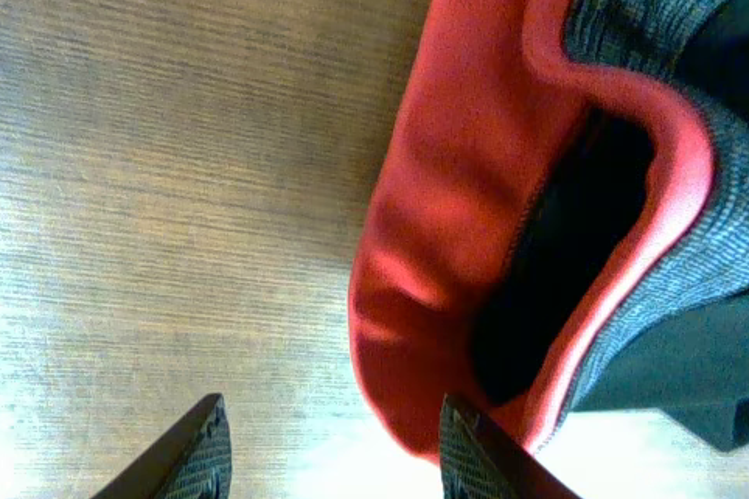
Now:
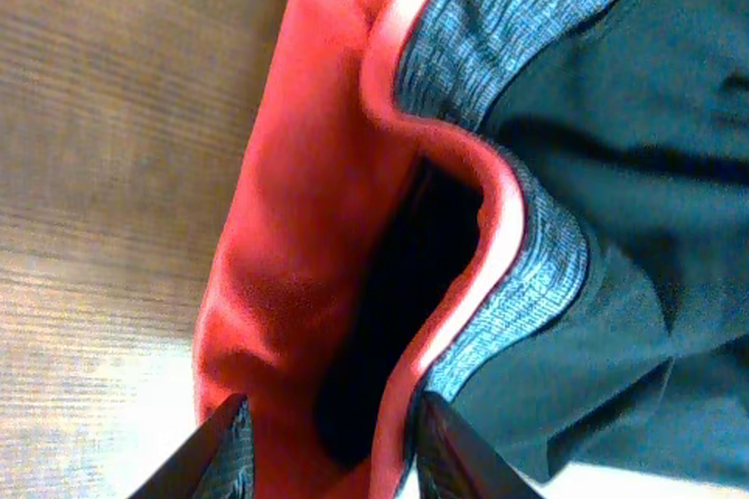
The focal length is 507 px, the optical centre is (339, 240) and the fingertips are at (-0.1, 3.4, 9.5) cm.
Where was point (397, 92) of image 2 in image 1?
[567, 36]
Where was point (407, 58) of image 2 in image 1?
out of view
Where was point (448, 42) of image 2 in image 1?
out of view
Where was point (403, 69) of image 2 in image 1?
[576, 6]
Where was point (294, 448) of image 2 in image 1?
[445, 377]
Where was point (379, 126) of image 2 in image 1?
[545, 78]
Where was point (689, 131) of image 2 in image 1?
out of view
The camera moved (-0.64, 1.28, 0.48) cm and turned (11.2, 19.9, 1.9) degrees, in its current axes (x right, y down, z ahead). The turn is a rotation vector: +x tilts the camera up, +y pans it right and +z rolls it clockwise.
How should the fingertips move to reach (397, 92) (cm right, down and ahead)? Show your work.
Match in image 1: (567, 36)
Lens distortion: small
With the camera's turn undone = (567, 36) rotated by (-11.2, -19.9, -1.9) degrees = (366, 153)
Disparity in y = 153 - 92 = 61 px
Pixels from centre = 153 - 240 = -87 px
Depth = (focal length * move down - pixels from centre * move ahead) / disparity = (507 * 1.28 - (-87) * 0.48) / 61 = (648.96 - (-41.76)) / 61 = 690.72 / 61 = 11.3 cm
Right of the camera = (x - centre x) * depth / focal length = (397 - 339) * 11.3 / 507 = 1.3 cm
Down from the camera = (y - centre y) * depth / focal length = (92 - 240) * 11.3 / 507 = -3.3 cm
From the fingertips = (right, down, depth) - fingertips = (1.3, -3.3, 11.3) - (-0.1, 3.4, 9.5) = (1.4, -6.7, 1.8) cm
Between the fingers? no
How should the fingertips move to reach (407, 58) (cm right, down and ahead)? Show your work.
Match in image 1: out of view, so can't triangulate
Depth by eye: about 11.3 cm
Right of the camera = (x - centre x) * depth / focal length = (407 - 339) * 11.3 / 507 = 1.5 cm
Down from the camera = (y - centre y) * depth / focal length = (58 - 240) * 11.3 / 507 = -4.1 cm
From the fingertips = (right, down, depth) - fingertips = (1.5, -4.1, 11.3) - (-0.1, 3.4, 9.5) = (1.6, -7.5, 1.8) cm
Between the fingers? no
